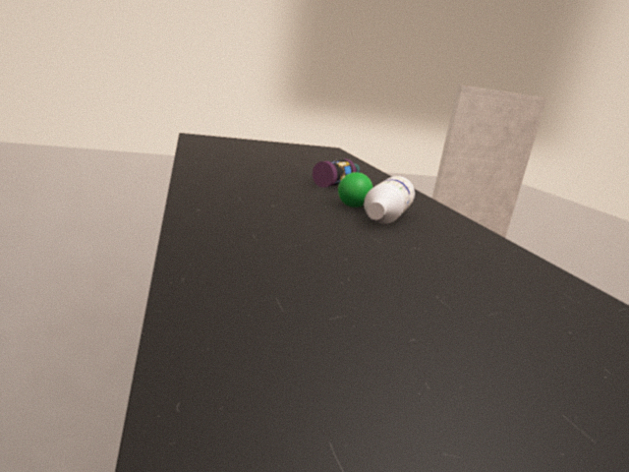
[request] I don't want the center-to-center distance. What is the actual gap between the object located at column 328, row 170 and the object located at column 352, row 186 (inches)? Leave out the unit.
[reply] 3.6
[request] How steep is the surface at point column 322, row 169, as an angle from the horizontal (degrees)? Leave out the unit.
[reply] 90
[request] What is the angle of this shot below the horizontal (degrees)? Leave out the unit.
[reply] 19
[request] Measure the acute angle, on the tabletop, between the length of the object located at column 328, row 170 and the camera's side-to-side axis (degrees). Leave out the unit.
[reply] 54
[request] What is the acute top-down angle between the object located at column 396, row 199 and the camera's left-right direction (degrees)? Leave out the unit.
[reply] 67
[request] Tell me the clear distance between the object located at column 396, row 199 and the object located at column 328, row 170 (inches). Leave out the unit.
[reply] 5.1
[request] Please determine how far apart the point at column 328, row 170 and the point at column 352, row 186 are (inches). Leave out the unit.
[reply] 6.4
